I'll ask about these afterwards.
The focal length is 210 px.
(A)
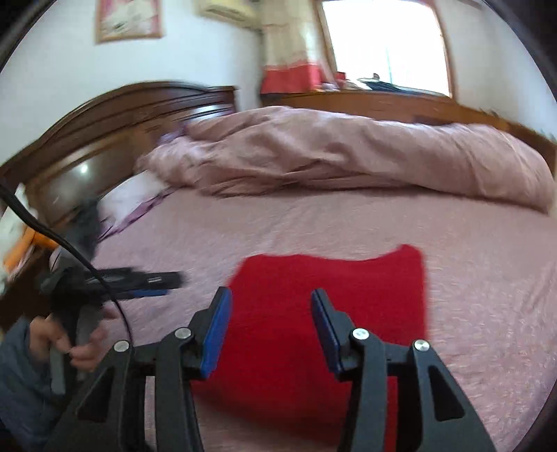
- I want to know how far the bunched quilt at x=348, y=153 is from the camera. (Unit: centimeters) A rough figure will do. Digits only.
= 45
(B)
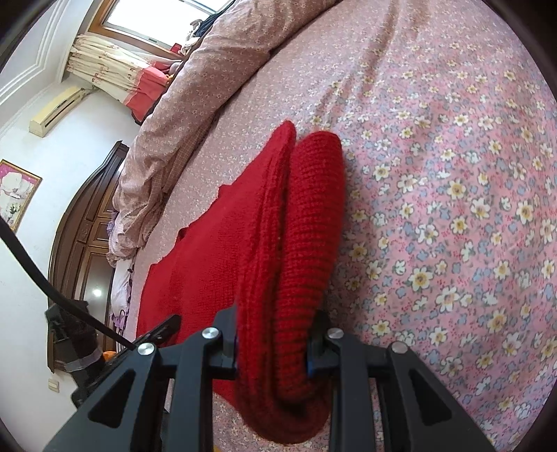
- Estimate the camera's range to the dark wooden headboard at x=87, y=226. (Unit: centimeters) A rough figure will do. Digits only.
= 122
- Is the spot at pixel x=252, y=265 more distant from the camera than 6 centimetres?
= Yes.
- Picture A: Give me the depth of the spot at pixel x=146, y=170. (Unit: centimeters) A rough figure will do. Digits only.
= 92
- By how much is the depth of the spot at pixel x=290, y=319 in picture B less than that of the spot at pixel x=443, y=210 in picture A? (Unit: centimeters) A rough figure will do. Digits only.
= 29
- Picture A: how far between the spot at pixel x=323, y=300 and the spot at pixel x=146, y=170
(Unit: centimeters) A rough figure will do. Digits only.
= 111
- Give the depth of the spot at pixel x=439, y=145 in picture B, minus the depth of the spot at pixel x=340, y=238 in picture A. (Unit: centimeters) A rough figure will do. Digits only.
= -28
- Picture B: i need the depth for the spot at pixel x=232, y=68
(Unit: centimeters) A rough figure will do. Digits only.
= 37
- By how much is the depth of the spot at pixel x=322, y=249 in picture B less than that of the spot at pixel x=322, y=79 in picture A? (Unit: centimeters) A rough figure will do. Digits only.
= 176
